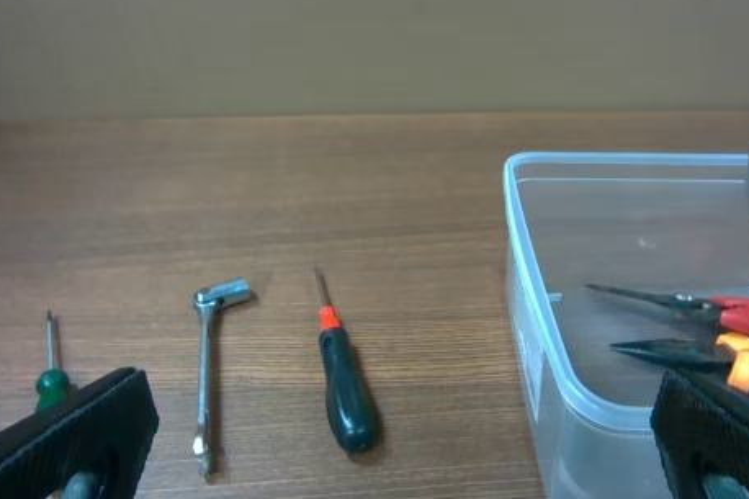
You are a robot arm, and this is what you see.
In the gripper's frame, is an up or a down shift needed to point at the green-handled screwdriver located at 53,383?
down
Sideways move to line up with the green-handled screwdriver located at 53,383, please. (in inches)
left 7.5 inches
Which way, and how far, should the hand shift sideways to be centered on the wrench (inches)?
left 4.8 inches
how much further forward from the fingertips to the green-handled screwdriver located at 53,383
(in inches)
~5.6 inches
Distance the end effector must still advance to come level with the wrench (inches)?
~8.5 inches
